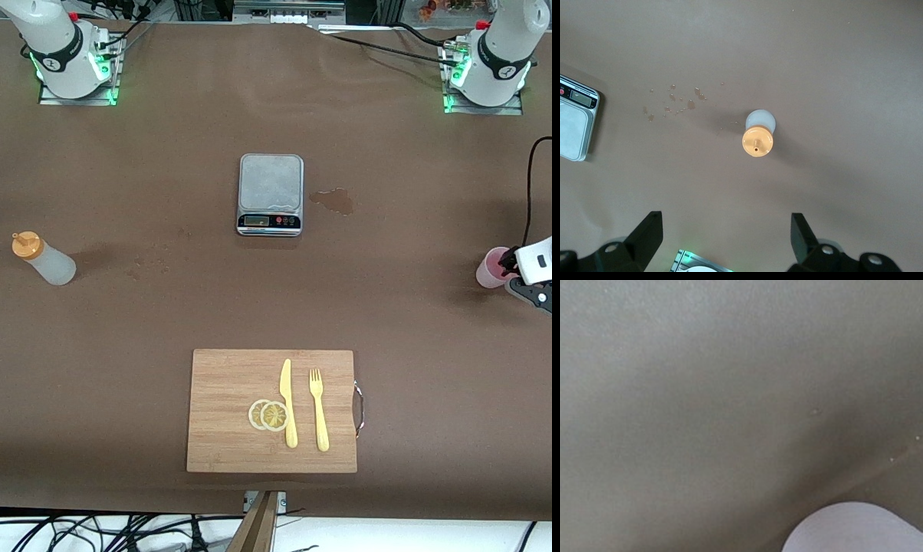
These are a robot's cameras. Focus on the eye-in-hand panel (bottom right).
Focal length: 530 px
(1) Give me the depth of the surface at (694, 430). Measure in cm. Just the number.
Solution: 20.5
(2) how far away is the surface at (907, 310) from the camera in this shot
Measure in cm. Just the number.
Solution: 19.9
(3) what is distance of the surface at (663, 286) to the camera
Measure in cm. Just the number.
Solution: 19.5
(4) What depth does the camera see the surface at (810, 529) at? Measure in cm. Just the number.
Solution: 19.6
